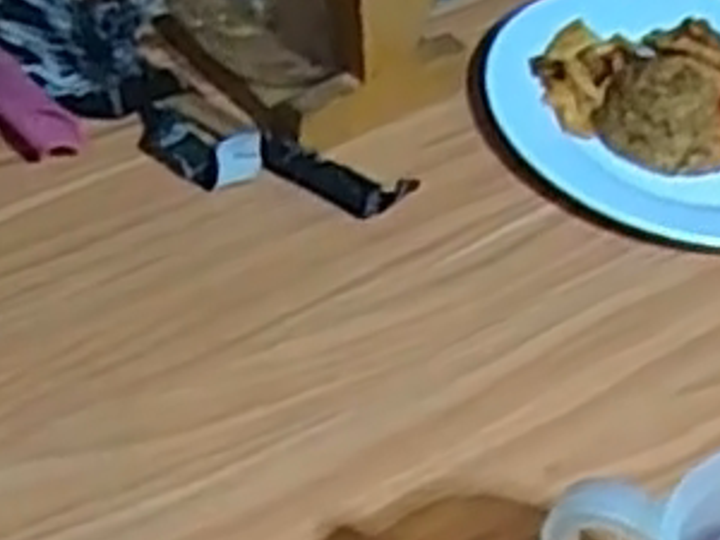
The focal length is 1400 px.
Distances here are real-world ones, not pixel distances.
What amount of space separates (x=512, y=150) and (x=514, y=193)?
0.043m

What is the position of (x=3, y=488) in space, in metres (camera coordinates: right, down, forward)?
(-0.168, 0.103, 0.646)

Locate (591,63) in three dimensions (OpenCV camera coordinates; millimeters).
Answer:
(147, -131, 910)

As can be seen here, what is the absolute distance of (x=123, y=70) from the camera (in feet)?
2.798

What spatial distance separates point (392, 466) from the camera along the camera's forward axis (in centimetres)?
68.9

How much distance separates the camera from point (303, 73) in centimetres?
85.6

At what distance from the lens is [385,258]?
79.1cm

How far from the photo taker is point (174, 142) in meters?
0.817

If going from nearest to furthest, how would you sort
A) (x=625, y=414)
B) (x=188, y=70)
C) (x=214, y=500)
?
(x=214, y=500)
(x=625, y=414)
(x=188, y=70)

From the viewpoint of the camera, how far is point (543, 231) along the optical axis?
2.707ft

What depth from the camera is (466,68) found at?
2.959 ft

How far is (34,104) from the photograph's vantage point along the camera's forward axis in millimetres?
811

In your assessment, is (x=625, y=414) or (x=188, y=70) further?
(x=188, y=70)

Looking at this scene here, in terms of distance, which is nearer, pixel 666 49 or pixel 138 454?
pixel 138 454

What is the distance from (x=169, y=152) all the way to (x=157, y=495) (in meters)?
0.236

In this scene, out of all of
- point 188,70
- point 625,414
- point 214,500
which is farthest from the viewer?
point 188,70

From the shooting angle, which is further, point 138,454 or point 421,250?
point 421,250

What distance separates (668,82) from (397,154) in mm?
169

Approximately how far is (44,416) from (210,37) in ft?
0.989

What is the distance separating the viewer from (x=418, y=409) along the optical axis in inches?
28.37

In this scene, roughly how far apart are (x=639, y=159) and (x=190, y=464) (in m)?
0.352

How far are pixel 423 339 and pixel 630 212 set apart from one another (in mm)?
172

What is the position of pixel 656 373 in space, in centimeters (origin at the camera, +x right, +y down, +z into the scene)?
(15.8, 5.6, 75.9)
